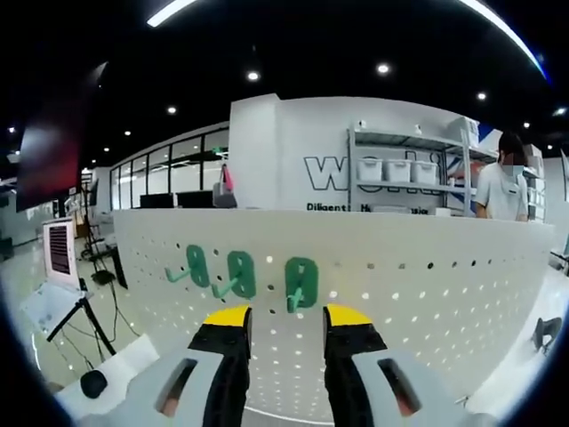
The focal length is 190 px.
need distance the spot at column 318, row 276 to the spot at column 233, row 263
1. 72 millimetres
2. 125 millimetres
1.
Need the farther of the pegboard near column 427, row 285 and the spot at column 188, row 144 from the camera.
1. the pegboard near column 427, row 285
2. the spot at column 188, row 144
2.
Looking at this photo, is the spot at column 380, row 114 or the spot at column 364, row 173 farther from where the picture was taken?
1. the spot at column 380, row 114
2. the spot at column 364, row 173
1.
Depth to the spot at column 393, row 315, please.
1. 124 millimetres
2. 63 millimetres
1.
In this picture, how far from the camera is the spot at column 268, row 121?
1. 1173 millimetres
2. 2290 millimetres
2.
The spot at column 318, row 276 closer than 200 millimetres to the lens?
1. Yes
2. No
1.
